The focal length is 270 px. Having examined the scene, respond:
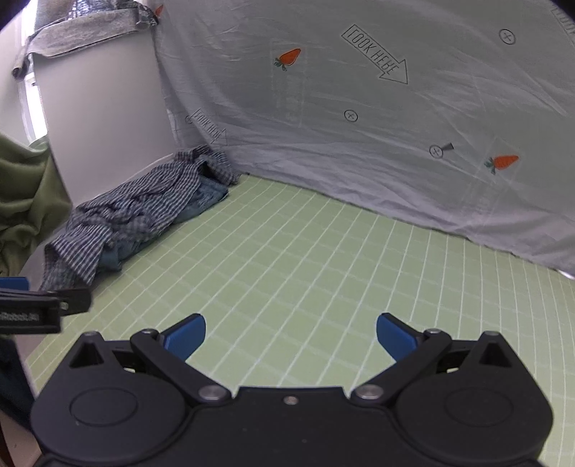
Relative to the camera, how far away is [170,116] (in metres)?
0.699

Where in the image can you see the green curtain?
[22, 194]

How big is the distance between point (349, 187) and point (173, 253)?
39.7cm

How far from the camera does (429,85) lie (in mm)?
373

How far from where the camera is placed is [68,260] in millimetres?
347

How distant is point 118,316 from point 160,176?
0.358 metres

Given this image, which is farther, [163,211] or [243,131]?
[243,131]

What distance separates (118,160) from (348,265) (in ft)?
2.216

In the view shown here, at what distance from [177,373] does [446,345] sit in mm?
84

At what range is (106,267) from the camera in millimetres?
412

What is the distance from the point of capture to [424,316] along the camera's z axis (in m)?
0.352

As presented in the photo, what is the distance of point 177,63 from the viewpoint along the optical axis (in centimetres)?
57.5

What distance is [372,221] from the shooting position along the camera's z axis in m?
0.527

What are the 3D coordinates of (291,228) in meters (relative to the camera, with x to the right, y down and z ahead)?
(-0.008, -0.046, 0.514)

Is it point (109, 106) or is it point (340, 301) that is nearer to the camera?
point (340, 301)

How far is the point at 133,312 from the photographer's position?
36.1cm

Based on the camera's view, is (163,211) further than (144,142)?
No

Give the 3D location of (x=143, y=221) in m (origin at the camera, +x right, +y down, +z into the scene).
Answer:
(-0.292, -0.060, 0.455)
